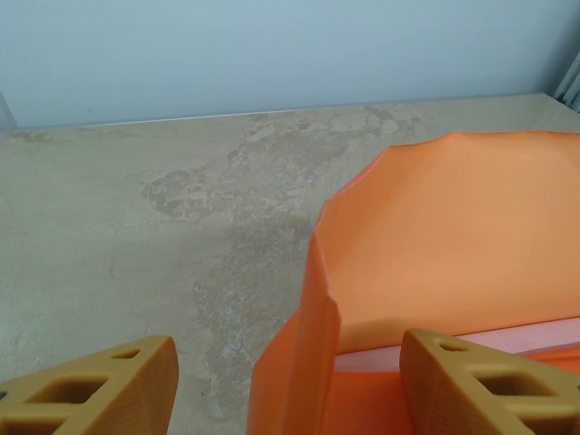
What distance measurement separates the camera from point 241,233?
33.7 cm

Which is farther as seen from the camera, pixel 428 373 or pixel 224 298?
pixel 224 298

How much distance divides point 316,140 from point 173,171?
7.17 inches

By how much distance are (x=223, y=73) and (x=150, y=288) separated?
1.172 feet

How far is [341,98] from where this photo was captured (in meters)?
0.608

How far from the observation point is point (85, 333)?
0.839 feet

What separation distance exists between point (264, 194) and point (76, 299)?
0.194m

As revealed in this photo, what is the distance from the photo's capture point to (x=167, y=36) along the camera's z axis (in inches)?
18.55

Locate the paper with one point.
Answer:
[301,348]

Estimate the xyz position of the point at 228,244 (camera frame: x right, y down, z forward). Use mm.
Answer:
(-55, 24, 327)

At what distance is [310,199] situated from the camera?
1.246ft

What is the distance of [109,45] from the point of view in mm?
461

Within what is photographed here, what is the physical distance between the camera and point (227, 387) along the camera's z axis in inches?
9.32

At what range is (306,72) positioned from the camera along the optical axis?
559mm

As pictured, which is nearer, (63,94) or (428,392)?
(428,392)

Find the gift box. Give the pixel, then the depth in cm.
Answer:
(534, 335), 10.9 cm

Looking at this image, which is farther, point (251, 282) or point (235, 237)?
point (235, 237)

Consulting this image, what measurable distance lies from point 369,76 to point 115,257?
481mm

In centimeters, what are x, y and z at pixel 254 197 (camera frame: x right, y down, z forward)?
(-3.7, -2.1, 37.5)
